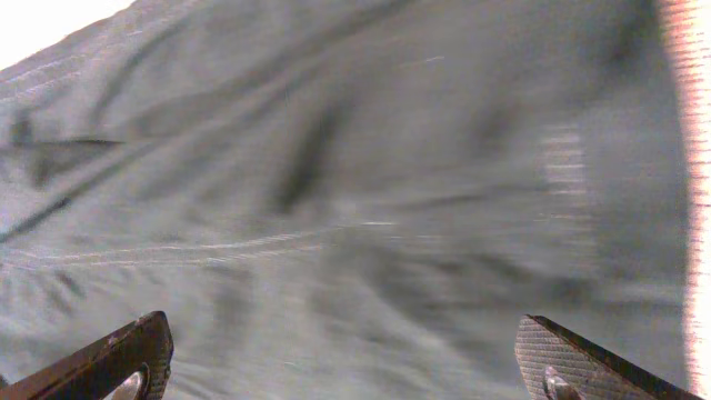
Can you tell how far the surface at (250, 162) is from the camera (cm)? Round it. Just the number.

15

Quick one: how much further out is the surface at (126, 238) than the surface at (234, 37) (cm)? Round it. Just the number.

6

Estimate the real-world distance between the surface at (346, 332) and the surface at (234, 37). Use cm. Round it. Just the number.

13

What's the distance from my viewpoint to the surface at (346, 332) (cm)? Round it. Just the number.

16

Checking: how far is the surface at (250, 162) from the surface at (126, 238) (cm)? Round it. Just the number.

10

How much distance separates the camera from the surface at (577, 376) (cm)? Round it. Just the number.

7

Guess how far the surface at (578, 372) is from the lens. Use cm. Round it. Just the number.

7

